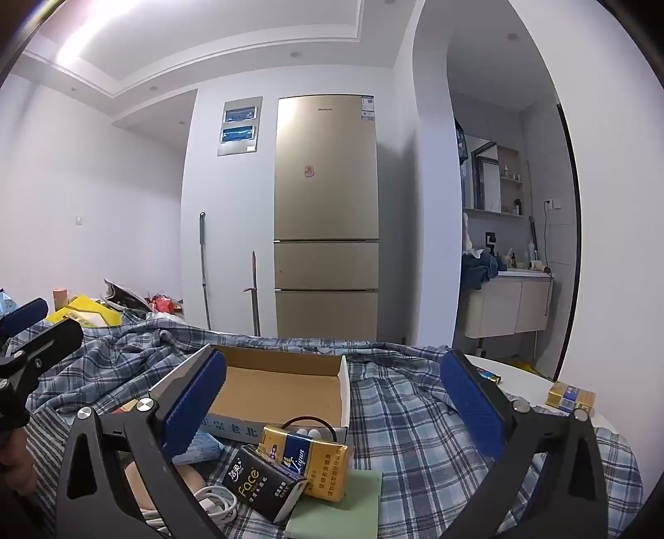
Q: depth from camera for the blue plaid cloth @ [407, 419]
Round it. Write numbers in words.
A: twenty-eight centimetres
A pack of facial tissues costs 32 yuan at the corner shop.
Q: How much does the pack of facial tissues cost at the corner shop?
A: It costs 32 yuan.
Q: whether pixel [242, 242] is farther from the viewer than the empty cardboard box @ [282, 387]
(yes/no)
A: yes
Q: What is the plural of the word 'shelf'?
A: Shelves
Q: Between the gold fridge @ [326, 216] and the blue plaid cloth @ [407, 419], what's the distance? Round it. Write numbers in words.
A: one hundred seven centimetres
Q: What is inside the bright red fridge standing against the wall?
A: The fridge is gold rather than red, and its doors are closed, so I can't see inside.
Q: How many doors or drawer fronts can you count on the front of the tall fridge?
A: There are three stacked fronts on the fridge.
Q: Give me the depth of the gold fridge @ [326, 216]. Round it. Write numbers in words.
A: one hundred twenty-three centimetres
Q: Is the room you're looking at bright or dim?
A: The room is bright, with light coming from the ceiling.
